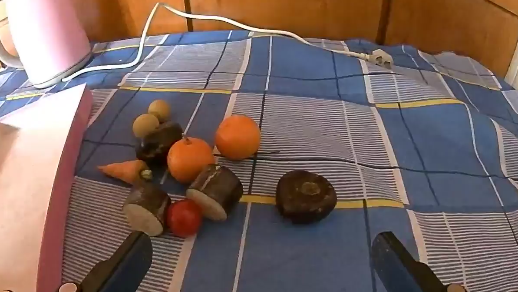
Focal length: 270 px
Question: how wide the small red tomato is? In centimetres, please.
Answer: In reality, the small red tomato is 2.5cm wide.

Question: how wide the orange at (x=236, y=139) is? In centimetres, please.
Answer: In reality, the orange at (x=236, y=139) is 3.9cm wide.

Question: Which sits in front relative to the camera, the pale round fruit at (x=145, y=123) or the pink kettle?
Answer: Between the pale round fruit at (x=145, y=123) and the pink kettle, the one closer to the camera is the pale round fruit.

